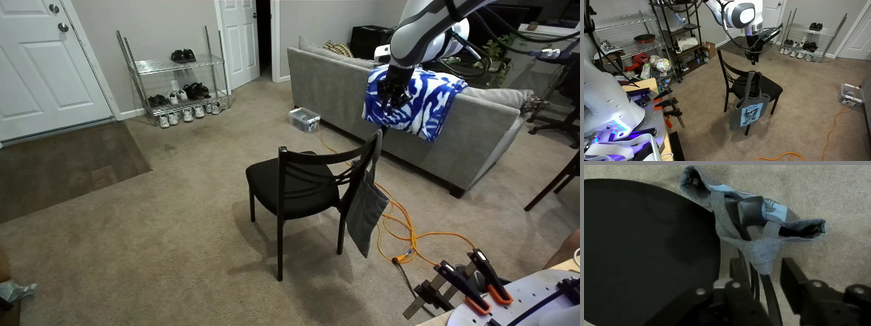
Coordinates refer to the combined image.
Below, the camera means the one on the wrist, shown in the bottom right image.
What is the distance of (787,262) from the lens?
0.523 feet

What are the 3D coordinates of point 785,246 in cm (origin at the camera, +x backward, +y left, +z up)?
(-110.9, -26.1, -0.3)

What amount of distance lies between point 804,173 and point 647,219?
692 mm

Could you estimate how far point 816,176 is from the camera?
1.04m

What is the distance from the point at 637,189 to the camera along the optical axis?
67.4cm

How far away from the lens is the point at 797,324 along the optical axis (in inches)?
46.50

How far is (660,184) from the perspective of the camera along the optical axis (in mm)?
1115

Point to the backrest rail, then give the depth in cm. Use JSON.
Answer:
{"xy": [771, 298], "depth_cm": 28.1}

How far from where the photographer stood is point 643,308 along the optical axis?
71.4 cm

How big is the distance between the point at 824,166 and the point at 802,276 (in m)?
1.01

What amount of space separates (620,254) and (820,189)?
2.685ft

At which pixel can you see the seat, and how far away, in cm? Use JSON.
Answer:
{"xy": [644, 255], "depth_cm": 68.6}

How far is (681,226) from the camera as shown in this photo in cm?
67.7

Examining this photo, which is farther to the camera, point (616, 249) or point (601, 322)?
point (601, 322)

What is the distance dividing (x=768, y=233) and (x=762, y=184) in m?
0.77

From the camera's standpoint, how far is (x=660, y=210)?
67.2cm

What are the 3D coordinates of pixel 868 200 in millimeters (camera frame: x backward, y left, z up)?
(-1035, -577, 184)

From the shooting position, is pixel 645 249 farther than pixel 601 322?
No

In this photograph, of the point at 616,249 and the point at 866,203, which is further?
the point at 866,203
